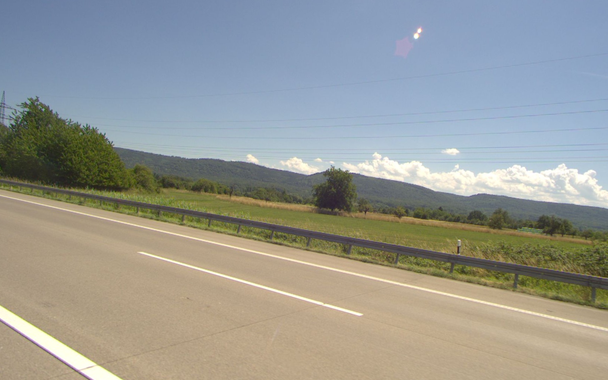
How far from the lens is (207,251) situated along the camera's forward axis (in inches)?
426

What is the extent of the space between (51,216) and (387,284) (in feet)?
43.8

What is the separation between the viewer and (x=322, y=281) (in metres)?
8.32

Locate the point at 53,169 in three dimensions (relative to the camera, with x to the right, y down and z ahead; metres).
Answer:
(-32.86, -2.54, 50.96)

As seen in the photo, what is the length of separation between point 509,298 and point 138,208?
65.5ft

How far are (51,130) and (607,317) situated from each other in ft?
193

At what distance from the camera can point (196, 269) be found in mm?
7835

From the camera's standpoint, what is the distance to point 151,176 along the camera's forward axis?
235ft

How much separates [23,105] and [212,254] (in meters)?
62.0

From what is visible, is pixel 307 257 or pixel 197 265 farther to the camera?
pixel 307 257

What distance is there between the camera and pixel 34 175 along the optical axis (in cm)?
5043

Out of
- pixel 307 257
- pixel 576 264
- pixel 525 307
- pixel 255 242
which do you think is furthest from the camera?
pixel 576 264

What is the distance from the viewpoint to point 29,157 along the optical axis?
48835 millimetres

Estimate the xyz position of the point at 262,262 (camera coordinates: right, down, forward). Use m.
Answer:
(-1.11, 1.89, 10.07)

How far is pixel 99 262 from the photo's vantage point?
7.31 m

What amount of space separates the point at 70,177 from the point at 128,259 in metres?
50.7

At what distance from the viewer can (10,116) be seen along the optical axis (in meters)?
52.6

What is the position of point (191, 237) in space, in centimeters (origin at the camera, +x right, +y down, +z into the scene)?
(-418, 172, 1396)

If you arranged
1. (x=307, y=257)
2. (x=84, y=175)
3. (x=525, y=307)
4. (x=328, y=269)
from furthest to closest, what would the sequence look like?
(x=84, y=175) → (x=307, y=257) → (x=328, y=269) → (x=525, y=307)

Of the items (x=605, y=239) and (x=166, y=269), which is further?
(x=605, y=239)

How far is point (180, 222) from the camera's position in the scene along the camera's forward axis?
20119mm

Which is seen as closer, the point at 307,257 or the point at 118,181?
the point at 307,257

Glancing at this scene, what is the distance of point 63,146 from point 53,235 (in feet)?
150
